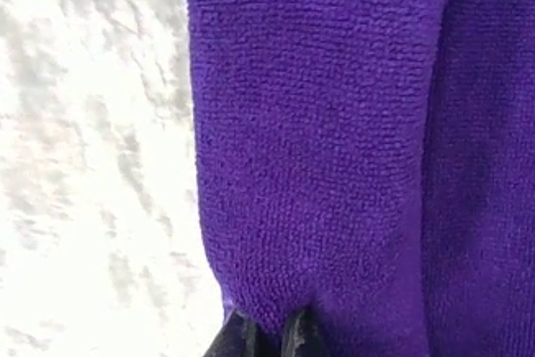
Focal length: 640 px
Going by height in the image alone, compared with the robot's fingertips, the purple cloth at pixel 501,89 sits higher.
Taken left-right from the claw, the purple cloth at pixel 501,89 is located 49 mm to the right.
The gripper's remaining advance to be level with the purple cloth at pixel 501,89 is 32 mm.
